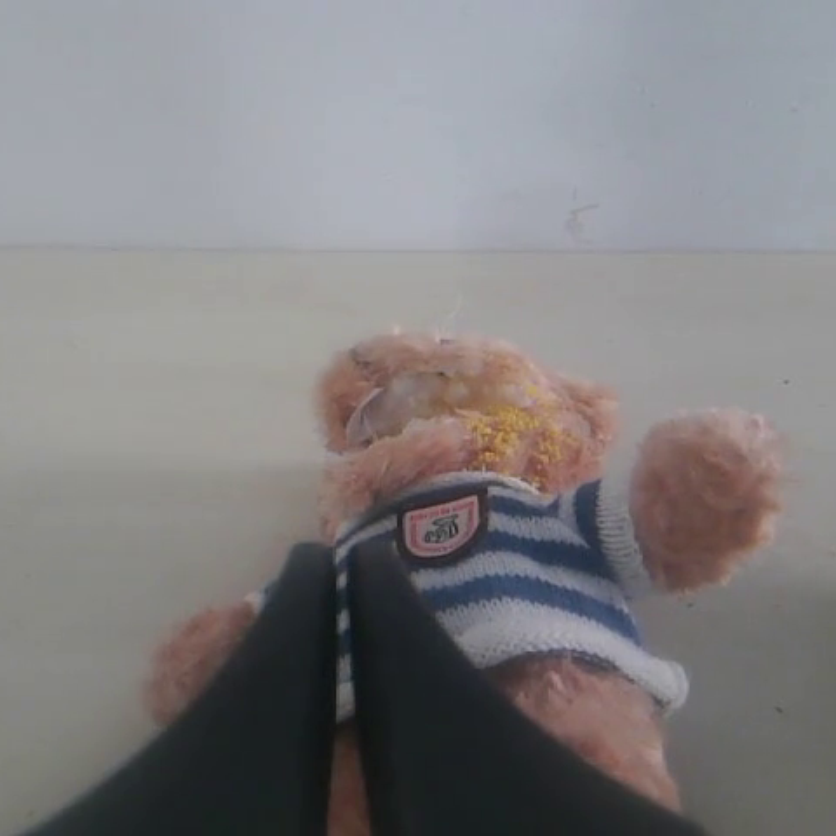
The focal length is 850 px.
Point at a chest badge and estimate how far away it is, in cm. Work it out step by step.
Location: (439, 532)
Edges: (399, 542), (485, 521)
Apparent span = √((485 - 399)² + (542 - 521)²) = 89 px
Physical span ≈ 2.8 cm
Depth = focal length · physical span / apparent span = 850 · 2.8 / 89 = 26.7 cm
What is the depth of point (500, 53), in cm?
59.7
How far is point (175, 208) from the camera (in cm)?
66.9
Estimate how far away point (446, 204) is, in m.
0.66
